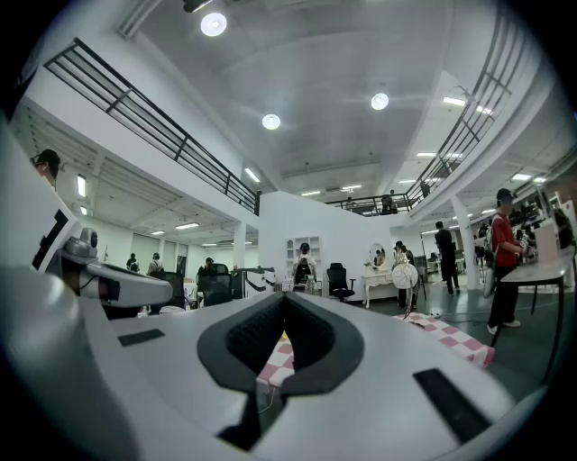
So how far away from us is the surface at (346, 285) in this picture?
3.13m
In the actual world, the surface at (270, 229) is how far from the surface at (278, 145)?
3.42m
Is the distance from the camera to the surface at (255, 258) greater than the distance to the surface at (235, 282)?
yes
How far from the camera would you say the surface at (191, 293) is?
2.17m
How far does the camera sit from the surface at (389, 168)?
5.46m
